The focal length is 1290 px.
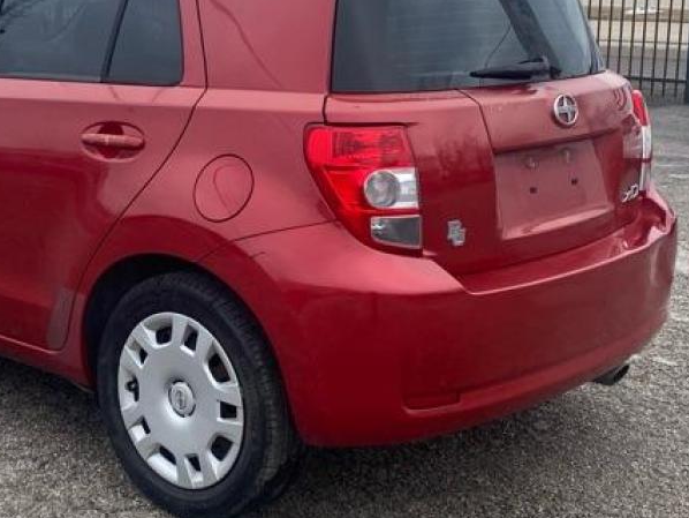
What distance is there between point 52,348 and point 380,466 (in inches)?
42.3

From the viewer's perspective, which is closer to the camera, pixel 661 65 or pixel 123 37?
pixel 123 37

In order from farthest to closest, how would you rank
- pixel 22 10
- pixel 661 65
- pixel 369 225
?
pixel 661 65
pixel 22 10
pixel 369 225

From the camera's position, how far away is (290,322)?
3274mm

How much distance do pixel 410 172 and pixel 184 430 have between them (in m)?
0.96

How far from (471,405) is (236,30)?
1.17 meters

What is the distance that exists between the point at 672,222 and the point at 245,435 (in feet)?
5.43

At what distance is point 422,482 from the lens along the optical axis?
13.2 feet

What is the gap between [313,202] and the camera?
10.8 ft

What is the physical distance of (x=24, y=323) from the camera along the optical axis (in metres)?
3.95

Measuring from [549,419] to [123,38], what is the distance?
1.96 meters

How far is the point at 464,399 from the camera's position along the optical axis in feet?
11.3

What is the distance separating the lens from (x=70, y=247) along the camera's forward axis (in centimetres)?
372

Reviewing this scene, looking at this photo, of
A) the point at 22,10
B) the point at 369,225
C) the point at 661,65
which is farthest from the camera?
the point at 661,65

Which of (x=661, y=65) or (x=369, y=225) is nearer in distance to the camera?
(x=369, y=225)

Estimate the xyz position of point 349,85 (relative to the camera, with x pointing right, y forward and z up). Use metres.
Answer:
(0.01, 3.35, 0.44)

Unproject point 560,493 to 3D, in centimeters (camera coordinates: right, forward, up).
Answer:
(62, 401, -68)

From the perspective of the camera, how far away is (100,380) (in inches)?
149

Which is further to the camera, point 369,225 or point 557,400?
point 557,400

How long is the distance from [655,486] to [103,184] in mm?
1881

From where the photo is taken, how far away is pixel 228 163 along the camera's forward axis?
339cm

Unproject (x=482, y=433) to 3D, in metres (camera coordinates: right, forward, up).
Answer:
(0.44, 4.43, -0.57)

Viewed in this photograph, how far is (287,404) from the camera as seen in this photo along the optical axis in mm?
3404
